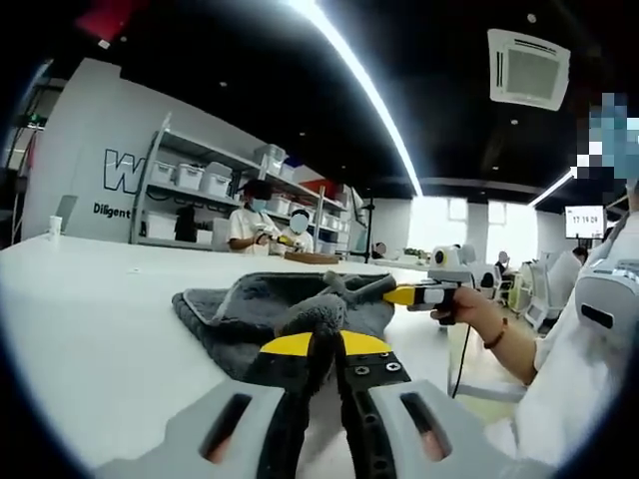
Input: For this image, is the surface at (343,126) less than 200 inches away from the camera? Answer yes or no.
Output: yes
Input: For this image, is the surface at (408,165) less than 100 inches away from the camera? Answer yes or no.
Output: no
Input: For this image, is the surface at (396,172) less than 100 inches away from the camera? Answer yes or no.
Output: no
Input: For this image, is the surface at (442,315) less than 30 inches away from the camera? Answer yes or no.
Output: yes
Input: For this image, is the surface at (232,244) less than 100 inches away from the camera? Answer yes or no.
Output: yes
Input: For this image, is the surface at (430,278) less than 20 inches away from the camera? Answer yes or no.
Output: yes
